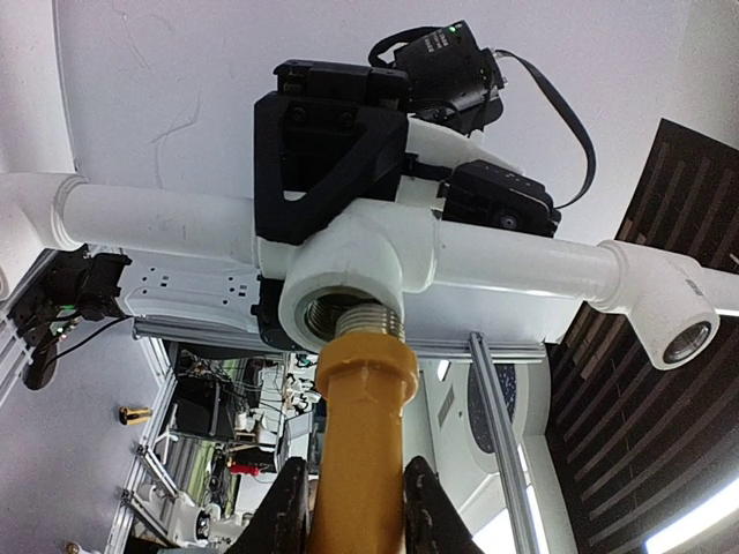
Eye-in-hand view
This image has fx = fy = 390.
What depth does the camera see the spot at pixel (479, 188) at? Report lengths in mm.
166 millimeters
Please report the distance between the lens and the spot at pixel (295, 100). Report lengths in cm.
14.8 centimeters
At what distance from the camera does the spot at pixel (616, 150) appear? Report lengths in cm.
53.4 centimeters
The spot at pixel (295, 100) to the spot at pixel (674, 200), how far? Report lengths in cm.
205.3 centimeters
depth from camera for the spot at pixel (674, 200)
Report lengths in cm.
146.2 centimeters
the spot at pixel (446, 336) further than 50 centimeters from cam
yes
